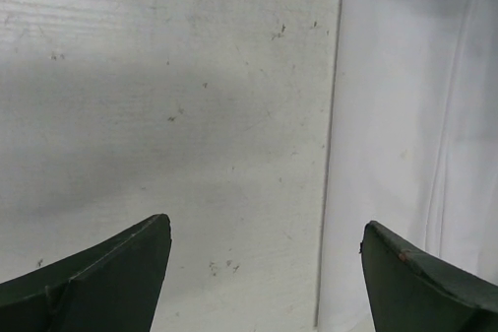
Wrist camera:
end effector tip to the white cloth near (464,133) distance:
280 mm
